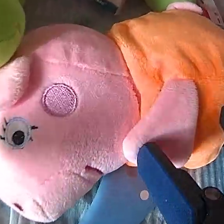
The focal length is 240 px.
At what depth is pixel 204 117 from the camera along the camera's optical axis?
12.5 centimetres

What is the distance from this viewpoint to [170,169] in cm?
9.6

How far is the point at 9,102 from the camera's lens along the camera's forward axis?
107mm

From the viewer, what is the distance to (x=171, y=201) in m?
0.088

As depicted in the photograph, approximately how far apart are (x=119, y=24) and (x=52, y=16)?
94mm

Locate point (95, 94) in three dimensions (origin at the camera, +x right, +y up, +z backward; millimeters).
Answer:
(-8, 8, -115)

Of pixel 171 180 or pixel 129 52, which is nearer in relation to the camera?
pixel 171 180

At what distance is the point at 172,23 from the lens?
138mm

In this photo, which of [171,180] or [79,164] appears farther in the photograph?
[79,164]

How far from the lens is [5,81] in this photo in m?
0.105

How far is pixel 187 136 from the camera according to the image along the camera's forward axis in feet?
0.386

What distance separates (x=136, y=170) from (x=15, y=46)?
113mm

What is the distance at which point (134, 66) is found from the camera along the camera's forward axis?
0.124m

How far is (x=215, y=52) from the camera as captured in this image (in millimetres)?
127

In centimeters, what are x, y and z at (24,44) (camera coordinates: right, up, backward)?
(-4.5, 3.5, -11.6)

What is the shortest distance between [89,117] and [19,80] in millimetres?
38

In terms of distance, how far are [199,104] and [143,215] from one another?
85 millimetres

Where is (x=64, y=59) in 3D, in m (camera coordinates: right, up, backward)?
(-0.023, 0.026, -0.115)

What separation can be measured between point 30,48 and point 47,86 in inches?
0.91

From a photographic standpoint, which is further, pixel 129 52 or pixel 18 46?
pixel 129 52

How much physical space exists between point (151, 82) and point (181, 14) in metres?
0.062
